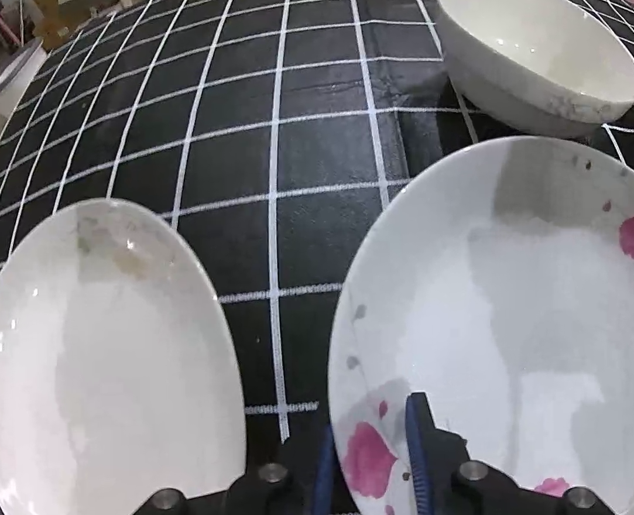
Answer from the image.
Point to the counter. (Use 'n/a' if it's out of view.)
(x=271, y=162)

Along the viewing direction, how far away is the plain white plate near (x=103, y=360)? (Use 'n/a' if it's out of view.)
13.8 cm

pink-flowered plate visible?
yep

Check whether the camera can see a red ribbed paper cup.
nope

